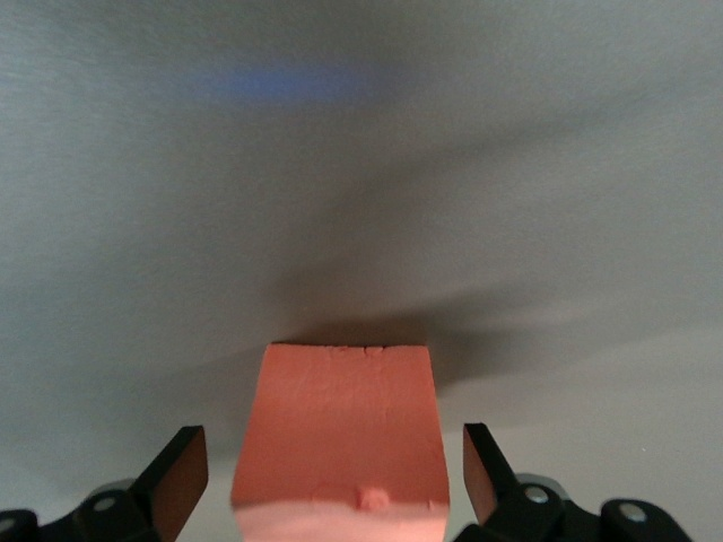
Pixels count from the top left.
Where along the depth axis is pixel column 318, row 340, counting from the camera? Answer in meters. Answer: 0.167 m.
Quick one: pixel column 443, row 107 nearer the lens than pixel column 220, row 367? Reply YES or NO. Answer: YES.
Pick the nearer of pixel column 34, row 374 and pixel column 632, row 455. Answer: Pixel column 34, row 374.
Are the camera and pixel column 262, row 261 separated by more than 0.08 m? Reply YES or NO. Answer: YES.
Find the depth of pixel column 478, row 462. Answer in meters. Answer: 0.127 m.
